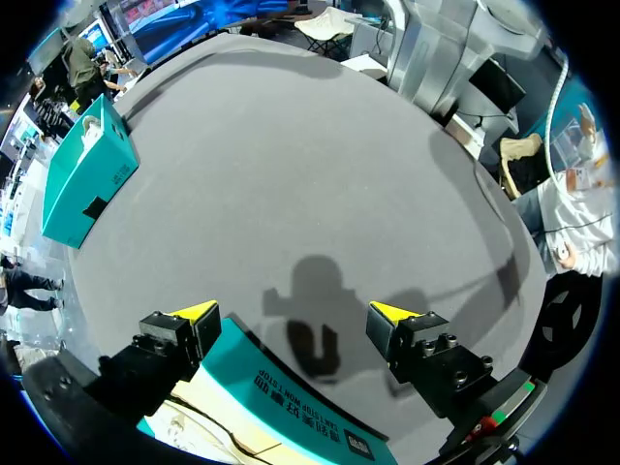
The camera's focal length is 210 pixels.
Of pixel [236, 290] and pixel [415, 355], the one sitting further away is pixel [236, 290].
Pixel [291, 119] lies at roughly thirty-seven centimetres from the camera.
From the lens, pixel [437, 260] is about twenty-nine centimetres away.
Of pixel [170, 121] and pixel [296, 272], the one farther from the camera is pixel [170, 121].
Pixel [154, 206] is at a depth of thirty-two centimetres.
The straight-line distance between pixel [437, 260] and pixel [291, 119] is thirty-eight centimetres.
